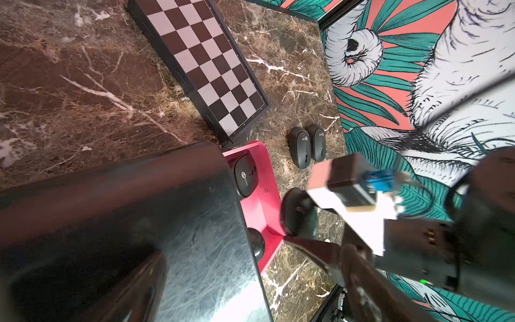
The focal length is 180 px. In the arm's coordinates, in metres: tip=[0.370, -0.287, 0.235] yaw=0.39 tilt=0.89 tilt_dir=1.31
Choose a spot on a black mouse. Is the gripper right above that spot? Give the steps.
Black mouse: at (299, 136)
Spot straight below the gripper: (225, 245)
Gap right in the image ≈ 0.270 m
Gap up in the image ≈ 0.156 m
Image right, in the arm's axes = (cos(yaw), sin(yaw)) = (cos(0.39), sin(0.39)) = (0.925, 0.380)
Image up, in the arm's axes = (-sin(yaw), cos(yaw)) = (-0.380, 0.925)
Move = gap right × image right + gap up × image up = 0.270 × (0.925, 0.380) + 0.156 × (-0.380, 0.925) = (0.190, 0.247) m
Goal = tip + move = (0.370, -0.287) + (0.190, 0.247) = (0.560, -0.040) m
Distance to move = √(0.190² + 0.247²) = 0.312 m
Lined up (within 0.02 m)? 0.312 ≥ 0.02, so no
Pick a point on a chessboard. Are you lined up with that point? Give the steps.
Chessboard: at (185, 29)
Spot straight below the gripper: (225, 245)
Gap right in the image ≈ -0.004 m
Gap up in the image ≈ 0.266 m
Image right, in the arm's axes = (cos(yaw), sin(yaw)) = (cos(0.39), sin(0.39)) = (0.925, 0.380)
Image up, in the arm's axes = (-sin(yaw), cos(yaw)) = (-0.380, 0.925)
Move = gap right × image right + gap up × image up = -0.004 × (0.925, 0.380) + 0.266 × (-0.380, 0.925) = (-0.105, 0.245) m
Goal = tip + move = (0.370, -0.287) + (-0.105, 0.245) = (0.265, -0.042) m
Distance to move = √((-0.105)² + 0.245²) = 0.267 m
Lined up (within 0.02 m)? 0.267 ≥ 0.02, so no
